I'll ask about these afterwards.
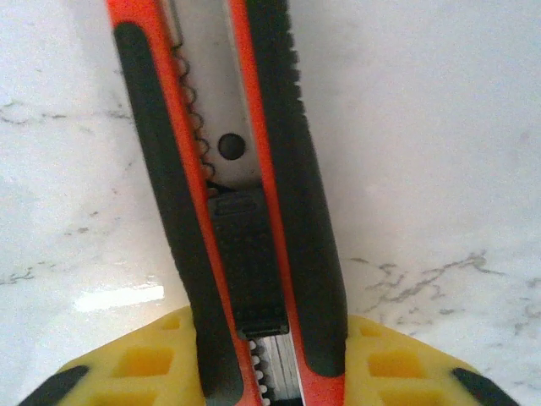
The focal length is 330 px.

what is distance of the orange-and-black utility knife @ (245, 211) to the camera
6.8 cm.
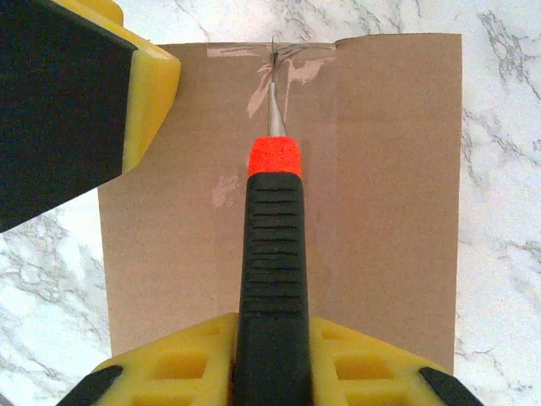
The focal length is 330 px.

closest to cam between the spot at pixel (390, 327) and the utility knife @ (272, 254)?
The utility knife @ (272, 254).
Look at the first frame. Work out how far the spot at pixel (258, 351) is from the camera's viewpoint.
8.7 cm.
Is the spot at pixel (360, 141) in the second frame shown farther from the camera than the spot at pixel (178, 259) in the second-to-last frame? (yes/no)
Yes.
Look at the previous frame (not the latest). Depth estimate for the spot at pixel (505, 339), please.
9.9 cm.
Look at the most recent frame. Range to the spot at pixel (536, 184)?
28.8 cm.
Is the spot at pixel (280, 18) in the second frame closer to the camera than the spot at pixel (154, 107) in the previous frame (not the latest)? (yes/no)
No.
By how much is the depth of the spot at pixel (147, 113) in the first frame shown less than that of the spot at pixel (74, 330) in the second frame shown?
23.4 cm.
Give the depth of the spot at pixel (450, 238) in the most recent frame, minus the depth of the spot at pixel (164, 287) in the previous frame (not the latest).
3.4 cm.
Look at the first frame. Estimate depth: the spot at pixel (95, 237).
8.5 cm.
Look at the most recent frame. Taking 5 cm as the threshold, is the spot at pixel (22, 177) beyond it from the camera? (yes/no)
Yes.
